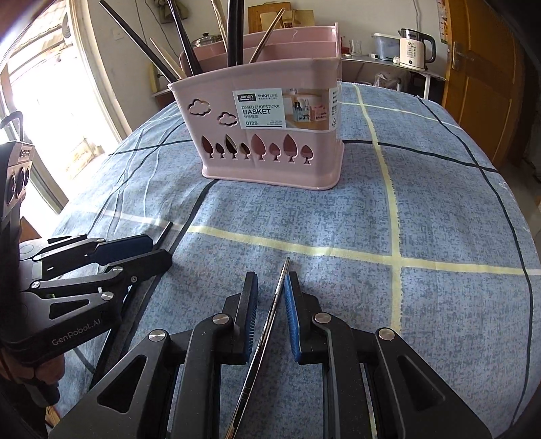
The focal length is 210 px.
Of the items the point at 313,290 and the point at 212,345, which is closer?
the point at 212,345

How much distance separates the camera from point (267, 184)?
0.191 metres

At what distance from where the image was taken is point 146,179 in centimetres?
23.6

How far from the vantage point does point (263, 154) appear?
17.5cm

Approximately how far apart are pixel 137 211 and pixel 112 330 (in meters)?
0.132

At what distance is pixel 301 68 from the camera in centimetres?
10.2

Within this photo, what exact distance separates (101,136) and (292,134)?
1.805 meters

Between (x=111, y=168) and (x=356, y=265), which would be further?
(x=111, y=168)

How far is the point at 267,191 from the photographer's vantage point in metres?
0.182

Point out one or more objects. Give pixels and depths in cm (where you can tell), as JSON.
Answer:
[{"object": "white kettle", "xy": [414, 47]}, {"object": "silver chopstick", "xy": [271, 314], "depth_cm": 11.6}, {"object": "orange door", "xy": [480, 84]}, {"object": "pink divided chopstick basket", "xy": [264, 149], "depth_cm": 17.0}]

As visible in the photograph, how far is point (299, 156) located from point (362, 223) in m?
0.074

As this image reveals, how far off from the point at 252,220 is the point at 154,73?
61.58 inches

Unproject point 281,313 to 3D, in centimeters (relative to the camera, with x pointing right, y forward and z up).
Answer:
(0.8, 11.6, -5.1)

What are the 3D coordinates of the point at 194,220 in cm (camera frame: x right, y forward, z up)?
(-6.5, 17.5, 0.6)

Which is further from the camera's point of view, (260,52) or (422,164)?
(422,164)

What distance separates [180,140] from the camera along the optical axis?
0.968 feet

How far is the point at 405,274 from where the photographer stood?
0.113 m

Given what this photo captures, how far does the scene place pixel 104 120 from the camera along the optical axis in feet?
3.094
